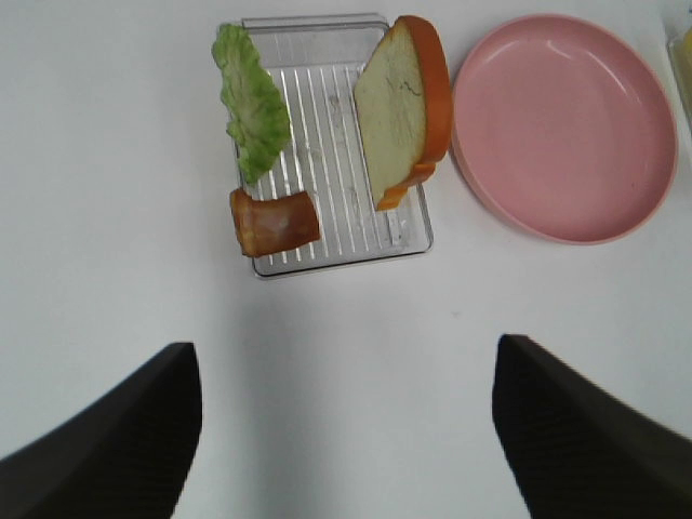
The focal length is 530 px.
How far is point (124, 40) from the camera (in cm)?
42.4
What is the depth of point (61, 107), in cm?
40.3
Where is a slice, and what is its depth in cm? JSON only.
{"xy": [402, 92], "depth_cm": 34.7}
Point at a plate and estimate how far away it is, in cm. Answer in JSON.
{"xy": [566, 140], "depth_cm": 48.3}
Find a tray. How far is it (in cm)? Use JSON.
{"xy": [316, 56], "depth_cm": 44.7}
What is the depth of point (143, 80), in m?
0.420
